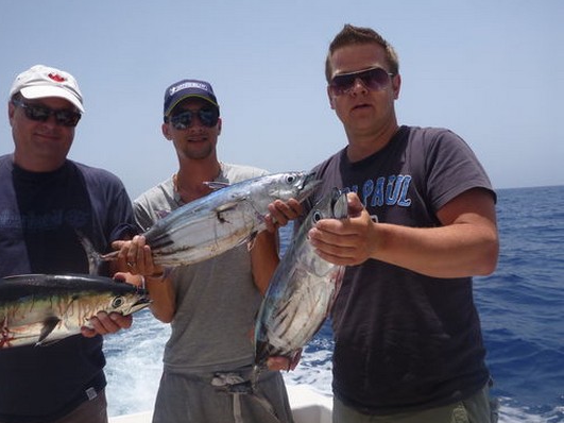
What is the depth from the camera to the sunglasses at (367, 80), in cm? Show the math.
Opposite edges: (328, 84), (393, 75)
Real size across the view ≈ 16.0 cm
Size in the image = √((393 - 328)² + (84 - 75)²) = 66 px
Focal length ≈ 540 px
Distance = focal length × real size / size in the image = 540 × 16.0 / 66 = 130.9 cm
